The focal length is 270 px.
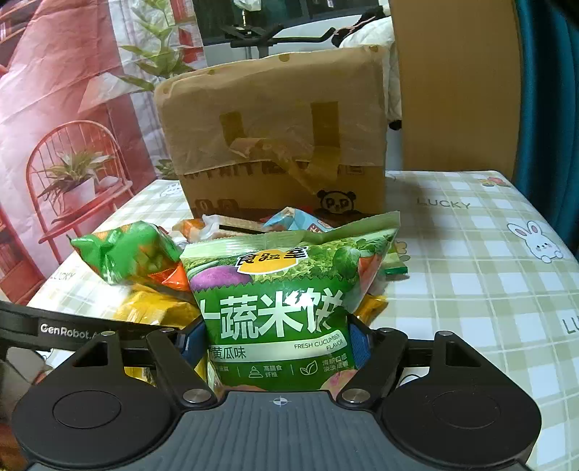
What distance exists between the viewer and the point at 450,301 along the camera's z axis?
0.734ft

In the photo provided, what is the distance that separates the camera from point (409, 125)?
569mm

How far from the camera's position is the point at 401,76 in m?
0.500

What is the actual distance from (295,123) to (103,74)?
95.3 cm

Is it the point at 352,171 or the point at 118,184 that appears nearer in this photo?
the point at 352,171

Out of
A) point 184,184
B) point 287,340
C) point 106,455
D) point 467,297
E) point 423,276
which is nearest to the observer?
point 106,455

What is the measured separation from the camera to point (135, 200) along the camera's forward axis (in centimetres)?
61.1

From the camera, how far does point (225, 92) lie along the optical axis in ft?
0.849

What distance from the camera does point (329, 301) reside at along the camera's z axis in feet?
0.387

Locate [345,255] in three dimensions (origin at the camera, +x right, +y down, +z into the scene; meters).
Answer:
(0.032, 0.001, 0.129)

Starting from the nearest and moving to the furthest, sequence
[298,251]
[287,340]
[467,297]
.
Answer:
[287,340], [298,251], [467,297]

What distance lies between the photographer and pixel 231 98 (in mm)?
262

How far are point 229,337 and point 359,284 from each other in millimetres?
66

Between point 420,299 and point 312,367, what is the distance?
0.175 m

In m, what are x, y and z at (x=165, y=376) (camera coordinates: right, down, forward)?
(-0.031, 0.033, 0.063)

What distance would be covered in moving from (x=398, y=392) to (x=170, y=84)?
1.232 ft

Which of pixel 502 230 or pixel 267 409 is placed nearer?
pixel 267 409

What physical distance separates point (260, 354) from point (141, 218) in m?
0.500

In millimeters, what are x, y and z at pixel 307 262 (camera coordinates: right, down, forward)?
(13, 4, 130)

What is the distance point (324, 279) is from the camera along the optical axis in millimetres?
123

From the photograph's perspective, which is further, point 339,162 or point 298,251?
point 339,162

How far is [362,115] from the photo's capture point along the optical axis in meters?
0.234

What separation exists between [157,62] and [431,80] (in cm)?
98.9
